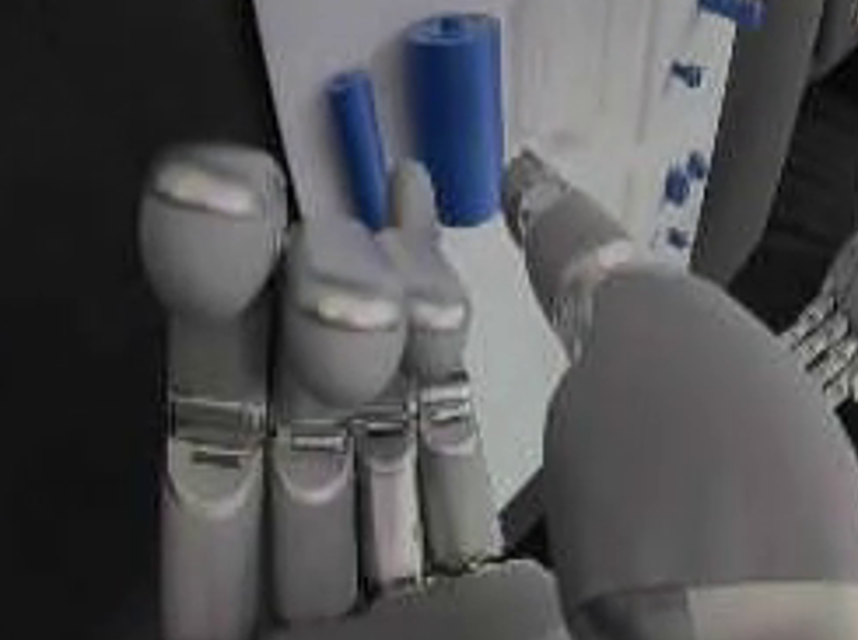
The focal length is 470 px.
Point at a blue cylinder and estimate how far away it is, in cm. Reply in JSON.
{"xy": [453, 61], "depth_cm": 14.8}
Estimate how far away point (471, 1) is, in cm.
17.5
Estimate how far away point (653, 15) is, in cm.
26.1
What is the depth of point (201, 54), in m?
0.115
